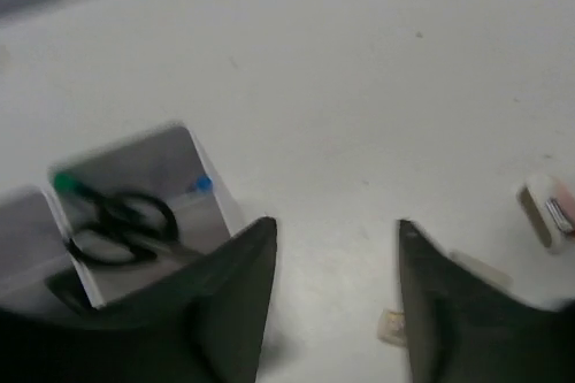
**Fingertips to the green-capped highlighter at 63,179: how far? Report lengths in m. No need to be exact.**
Roughly 0.23 metres

**For the next grasp on the small beige eraser at 391,327, shift left or shift right?**
Right

**Does the TCP fall short of the small beige eraser at 391,327 after 0.12 metres along its heading? Answer yes or no.**
No

**Left or right of the gripper: the containers at 165,168?**
Left

**Along the direction of approach, how far does the containers at 165,168 lie ahead of the tips? Report lengths in m. No need to be exact.**
Roughly 0.13 metres

